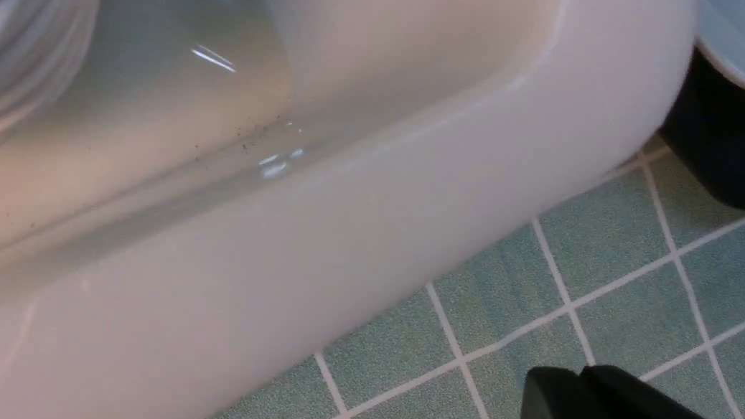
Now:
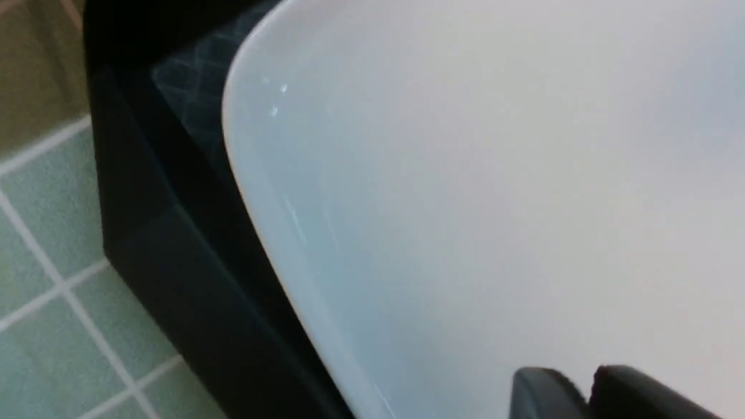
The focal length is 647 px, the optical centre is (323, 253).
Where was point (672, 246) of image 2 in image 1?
out of view
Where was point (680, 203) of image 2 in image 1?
out of view
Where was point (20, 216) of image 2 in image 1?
out of view
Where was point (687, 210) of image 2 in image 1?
out of view
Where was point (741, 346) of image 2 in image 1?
out of view
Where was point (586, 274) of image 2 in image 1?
out of view
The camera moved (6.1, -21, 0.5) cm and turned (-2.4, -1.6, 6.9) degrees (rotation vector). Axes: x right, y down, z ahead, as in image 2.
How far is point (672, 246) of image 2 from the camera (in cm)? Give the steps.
Match in image 1: out of view, so can't triangulate
Estimated depth ~ 23.4 cm
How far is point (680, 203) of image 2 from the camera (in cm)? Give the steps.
Match in image 1: out of view, so can't triangulate
Estimated depth ~ 23.2 cm
